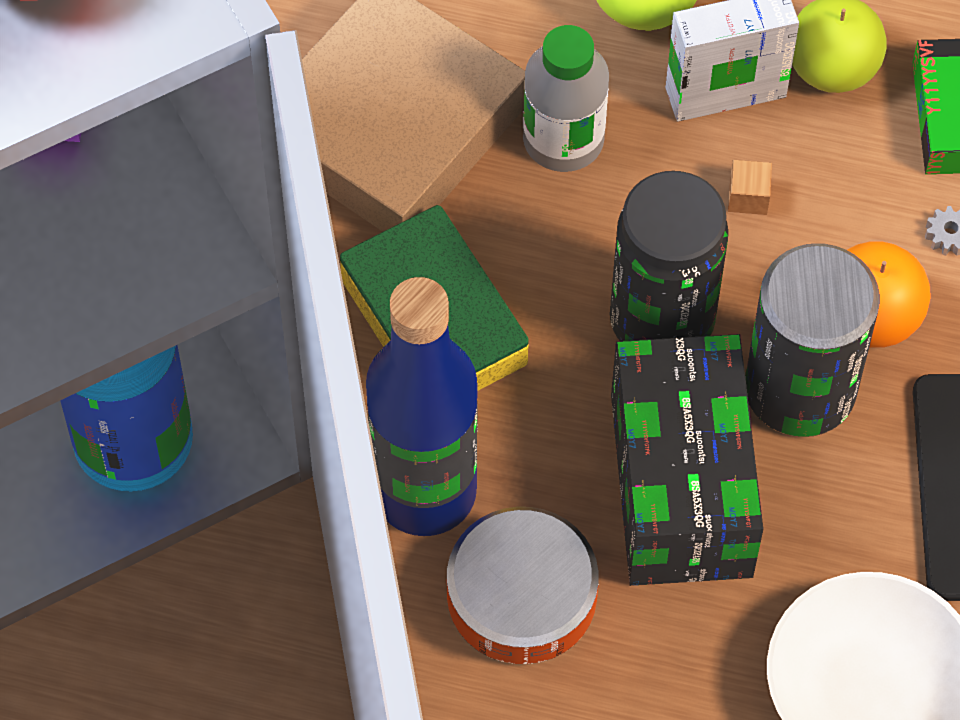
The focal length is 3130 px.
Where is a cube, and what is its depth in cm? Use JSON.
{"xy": [750, 187], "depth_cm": 187.4}
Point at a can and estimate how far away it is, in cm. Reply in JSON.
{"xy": [522, 585], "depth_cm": 174.6}
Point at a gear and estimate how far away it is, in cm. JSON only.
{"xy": [940, 233], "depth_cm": 187.7}
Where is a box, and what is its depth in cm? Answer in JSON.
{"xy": [686, 460], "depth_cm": 174.0}
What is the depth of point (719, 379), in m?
1.76
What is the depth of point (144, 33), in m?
1.39
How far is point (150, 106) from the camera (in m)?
1.64
